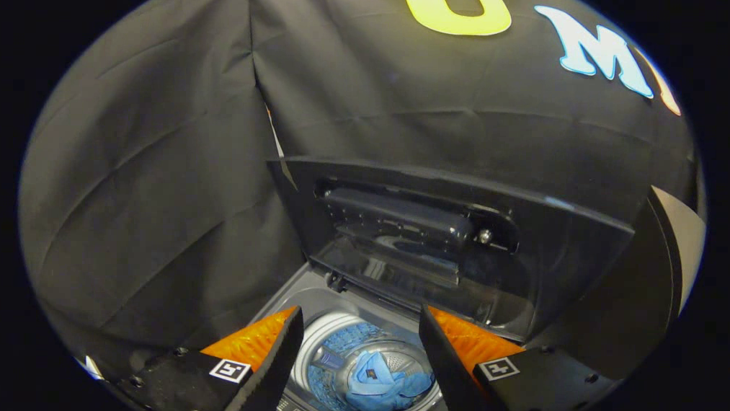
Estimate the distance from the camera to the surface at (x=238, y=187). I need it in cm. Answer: Approximately 63.5 centimetres.
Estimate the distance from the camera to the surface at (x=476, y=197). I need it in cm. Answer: Approximately 15.3 centimetres.
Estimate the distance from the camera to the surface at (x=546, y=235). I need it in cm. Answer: Approximately 12.9 centimetres.
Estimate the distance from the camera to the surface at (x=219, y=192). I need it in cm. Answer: Approximately 59.7 centimetres.
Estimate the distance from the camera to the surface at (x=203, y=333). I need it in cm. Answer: Approximately 60.1 centimetres.
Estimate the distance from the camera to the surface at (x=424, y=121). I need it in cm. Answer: Approximately 62.2 centimetres.
